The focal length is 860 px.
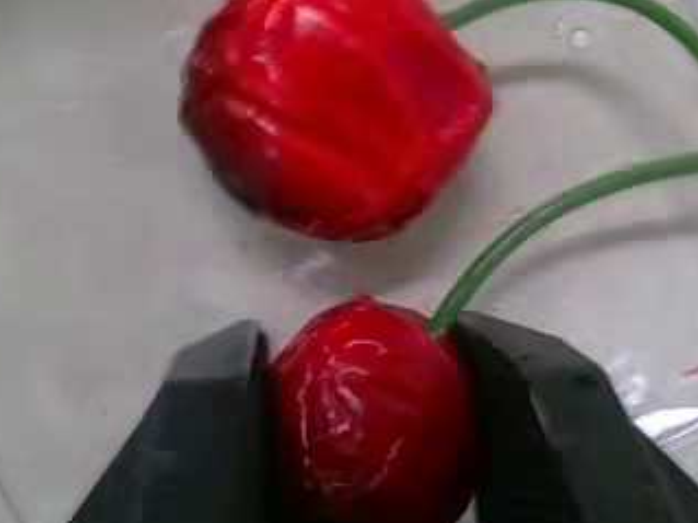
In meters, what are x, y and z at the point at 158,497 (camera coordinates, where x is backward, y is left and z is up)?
(-0.066, 0.015, -0.019)

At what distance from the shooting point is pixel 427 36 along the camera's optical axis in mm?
86

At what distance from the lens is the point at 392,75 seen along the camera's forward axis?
8.4cm

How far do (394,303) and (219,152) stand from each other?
3.3cm

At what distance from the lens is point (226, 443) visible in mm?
73

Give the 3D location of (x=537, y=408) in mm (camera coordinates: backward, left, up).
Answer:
(-75, -16, -13)

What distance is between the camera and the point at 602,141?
10.7 cm

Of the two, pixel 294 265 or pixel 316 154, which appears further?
pixel 294 265

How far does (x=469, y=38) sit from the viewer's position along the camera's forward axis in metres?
0.104

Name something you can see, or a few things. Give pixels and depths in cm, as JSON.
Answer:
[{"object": "green stem", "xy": [611, 178], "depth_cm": 10.7}, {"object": "free cherry", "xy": [331, 79], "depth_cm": 8.2}]

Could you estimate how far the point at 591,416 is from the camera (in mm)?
75

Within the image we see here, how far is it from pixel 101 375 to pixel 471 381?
0.148 ft

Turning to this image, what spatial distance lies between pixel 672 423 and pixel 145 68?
80 mm

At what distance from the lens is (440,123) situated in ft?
0.285

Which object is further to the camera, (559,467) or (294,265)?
(294,265)

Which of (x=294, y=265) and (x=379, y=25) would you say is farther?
(x=294, y=265)

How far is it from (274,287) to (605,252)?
0.041 metres

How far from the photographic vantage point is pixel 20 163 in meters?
0.099
